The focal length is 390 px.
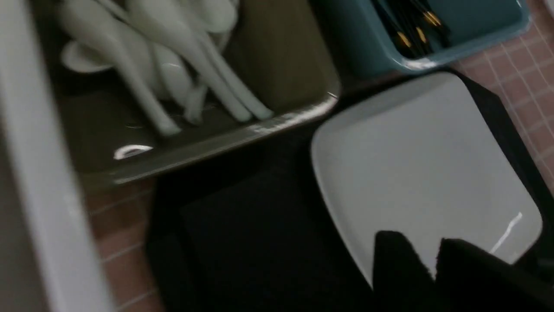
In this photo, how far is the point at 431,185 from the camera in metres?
0.432

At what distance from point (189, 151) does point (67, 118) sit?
5.55 inches

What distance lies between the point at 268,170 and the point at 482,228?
25.5cm

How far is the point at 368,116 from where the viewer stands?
0.427 m

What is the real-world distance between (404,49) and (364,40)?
0.340 ft

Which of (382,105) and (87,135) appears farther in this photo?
(382,105)

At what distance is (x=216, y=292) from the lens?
32.4 centimetres

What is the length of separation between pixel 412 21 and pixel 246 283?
0.391 m

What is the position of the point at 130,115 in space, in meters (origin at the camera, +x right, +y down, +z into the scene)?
(-0.135, -0.042, 0.358)

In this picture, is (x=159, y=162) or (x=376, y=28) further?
(x=376, y=28)

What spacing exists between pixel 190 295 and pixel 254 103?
0.612 feet

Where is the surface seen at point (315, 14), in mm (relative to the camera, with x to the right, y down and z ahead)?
(44, -173, 463)

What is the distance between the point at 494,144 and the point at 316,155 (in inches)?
9.59

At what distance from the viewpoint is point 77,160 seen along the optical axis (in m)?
0.330

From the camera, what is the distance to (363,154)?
0.411 m

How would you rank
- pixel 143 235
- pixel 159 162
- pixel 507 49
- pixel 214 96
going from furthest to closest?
pixel 507 49 → pixel 214 96 → pixel 143 235 → pixel 159 162

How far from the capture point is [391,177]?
0.416 meters

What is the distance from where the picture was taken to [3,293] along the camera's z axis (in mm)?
275

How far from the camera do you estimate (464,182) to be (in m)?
0.448

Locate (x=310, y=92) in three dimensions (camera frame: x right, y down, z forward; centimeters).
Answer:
(2.9, -6.3, 36.3)

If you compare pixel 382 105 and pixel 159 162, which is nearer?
pixel 159 162

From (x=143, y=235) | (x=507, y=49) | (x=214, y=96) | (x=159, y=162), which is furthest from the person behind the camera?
(x=507, y=49)

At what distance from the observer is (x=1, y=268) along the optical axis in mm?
280
